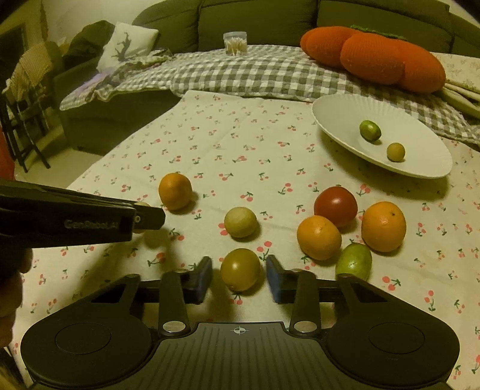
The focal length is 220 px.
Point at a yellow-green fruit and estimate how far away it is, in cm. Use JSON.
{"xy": [240, 222], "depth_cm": 18.1}
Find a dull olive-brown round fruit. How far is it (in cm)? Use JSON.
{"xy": [240, 268], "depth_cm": 14.8}
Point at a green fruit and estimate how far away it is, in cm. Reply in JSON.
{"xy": [355, 257], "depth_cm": 14.0}
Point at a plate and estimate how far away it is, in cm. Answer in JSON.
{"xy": [339, 114], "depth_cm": 28.8}
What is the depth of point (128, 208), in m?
0.11
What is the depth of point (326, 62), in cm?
37.4
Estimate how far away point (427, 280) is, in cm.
13.2
